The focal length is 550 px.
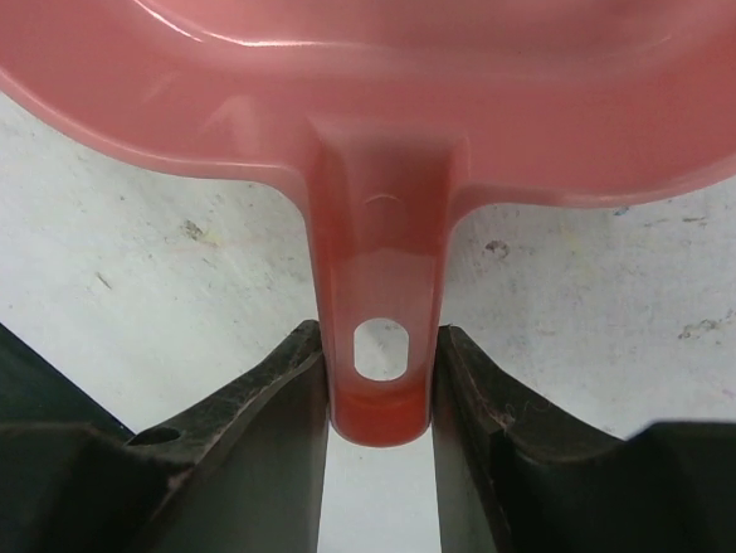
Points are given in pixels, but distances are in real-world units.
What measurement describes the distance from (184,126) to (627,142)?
0.084 metres

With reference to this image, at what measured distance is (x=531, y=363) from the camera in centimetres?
17.1

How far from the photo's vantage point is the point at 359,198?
0.115 metres

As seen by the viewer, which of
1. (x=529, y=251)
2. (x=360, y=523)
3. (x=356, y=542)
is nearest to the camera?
(x=529, y=251)

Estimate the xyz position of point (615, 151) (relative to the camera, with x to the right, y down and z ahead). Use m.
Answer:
(0.047, -0.023, 0.100)

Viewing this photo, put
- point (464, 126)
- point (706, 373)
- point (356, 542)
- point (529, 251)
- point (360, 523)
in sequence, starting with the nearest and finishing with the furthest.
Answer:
point (464, 126)
point (529, 251)
point (706, 373)
point (360, 523)
point (356, 542)

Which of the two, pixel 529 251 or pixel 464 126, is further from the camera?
pixel 529 251

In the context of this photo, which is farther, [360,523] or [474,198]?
[360,523]

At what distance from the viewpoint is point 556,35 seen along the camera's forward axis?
0.335 ft

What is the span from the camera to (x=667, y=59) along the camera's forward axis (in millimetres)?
100

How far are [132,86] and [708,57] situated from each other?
0.108 metres

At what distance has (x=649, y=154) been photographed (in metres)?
0.097

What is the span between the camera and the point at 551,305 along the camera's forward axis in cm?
15.1

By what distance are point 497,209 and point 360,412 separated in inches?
2.31

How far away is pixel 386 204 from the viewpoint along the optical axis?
116 mm

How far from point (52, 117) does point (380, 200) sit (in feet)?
0.201

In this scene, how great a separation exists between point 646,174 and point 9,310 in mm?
200

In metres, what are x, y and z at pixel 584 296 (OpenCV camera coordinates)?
(0.059, 0.006, 0.147)

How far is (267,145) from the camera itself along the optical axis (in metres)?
0.107

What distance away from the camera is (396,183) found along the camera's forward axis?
11.4 centimetres

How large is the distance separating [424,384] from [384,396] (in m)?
0.037

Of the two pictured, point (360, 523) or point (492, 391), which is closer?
point (492, 391)

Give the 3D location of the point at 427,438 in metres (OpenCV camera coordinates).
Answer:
(0.008, 0.020, 0.069)
